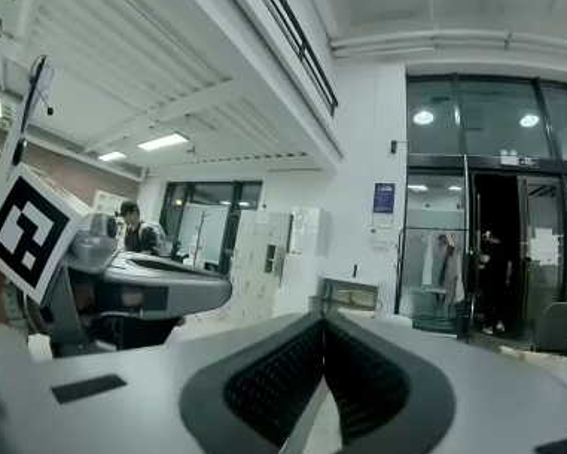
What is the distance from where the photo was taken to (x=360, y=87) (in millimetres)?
3316

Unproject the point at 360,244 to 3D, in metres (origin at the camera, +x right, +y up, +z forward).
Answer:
(1.049, -0.258, 2.960)

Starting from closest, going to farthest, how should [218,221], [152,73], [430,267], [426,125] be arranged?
[152,73], [430,267], [426,125], [218,221]

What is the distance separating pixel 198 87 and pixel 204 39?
0.97m

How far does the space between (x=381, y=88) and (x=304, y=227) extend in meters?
2.69

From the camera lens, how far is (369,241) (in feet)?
9.55

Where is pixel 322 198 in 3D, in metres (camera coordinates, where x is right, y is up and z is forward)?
(0.580, 0.428, 3.357)

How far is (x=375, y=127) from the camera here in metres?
3.09

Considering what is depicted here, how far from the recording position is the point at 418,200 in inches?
113.78

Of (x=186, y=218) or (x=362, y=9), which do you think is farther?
(x=186, y=218)

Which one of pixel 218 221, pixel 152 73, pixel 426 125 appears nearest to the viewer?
pixel 152 73

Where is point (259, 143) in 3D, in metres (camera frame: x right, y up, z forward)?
(-0.404, 1.310, 3.459)

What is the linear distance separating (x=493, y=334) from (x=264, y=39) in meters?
4.29

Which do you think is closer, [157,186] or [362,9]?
[362,9]

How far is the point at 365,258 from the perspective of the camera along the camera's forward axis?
2.90m

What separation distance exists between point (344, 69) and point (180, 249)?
5047 millimetres

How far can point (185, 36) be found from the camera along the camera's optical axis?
1.46m

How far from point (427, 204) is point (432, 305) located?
1457 millimetres

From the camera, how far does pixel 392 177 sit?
287.8cm

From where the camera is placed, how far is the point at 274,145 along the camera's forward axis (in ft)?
11.20

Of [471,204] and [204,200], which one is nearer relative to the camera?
[471,204]

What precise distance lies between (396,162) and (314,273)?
6.354 feet

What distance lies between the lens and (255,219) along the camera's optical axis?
341.8cm
